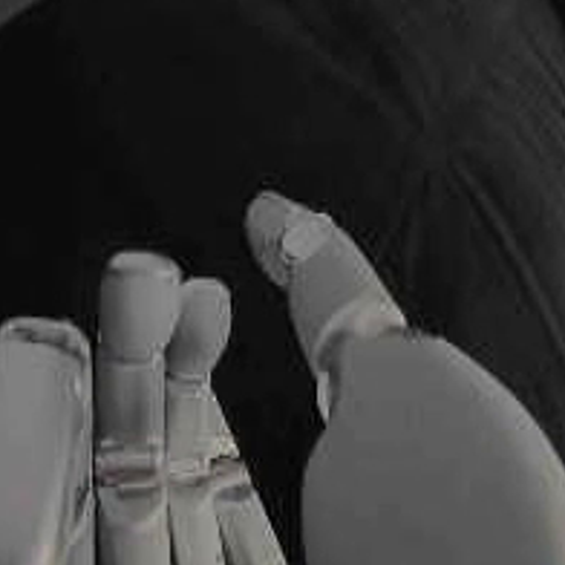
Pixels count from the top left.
Input: what is distance of point (479,304) to the camera
Use metres. Round it.
Output: 0.98
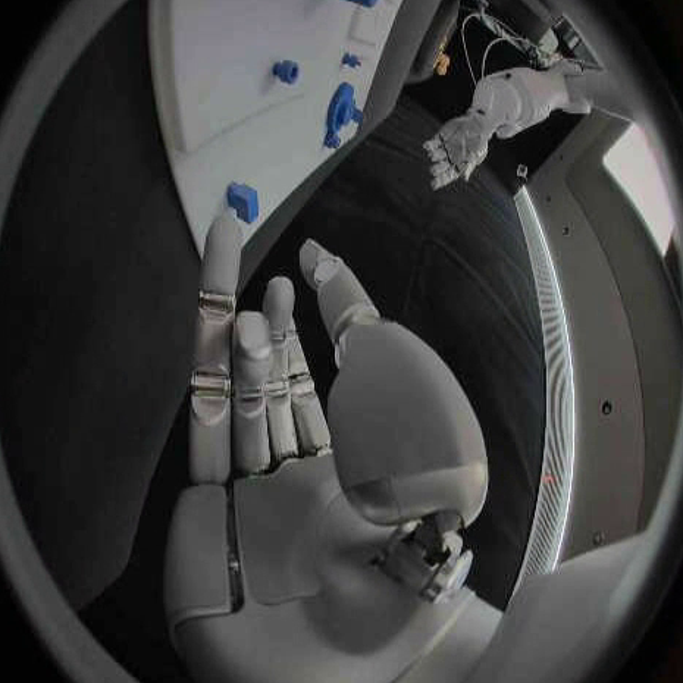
Input: what is distance of point (436,243) to the camera
Use metres. Round it.
Output: 1.02
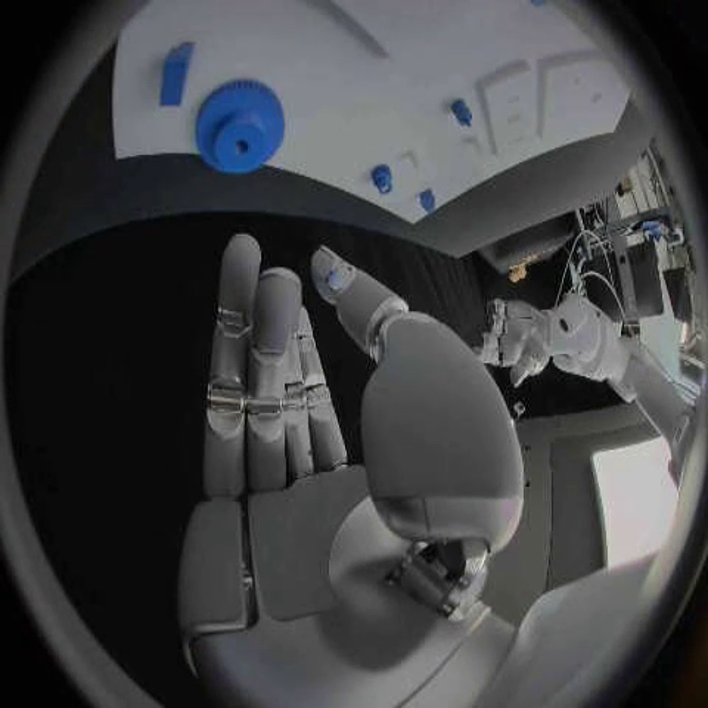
Input: what is distance of point (348,185) to the camera
Use metres. Round it.
Output: 0.19
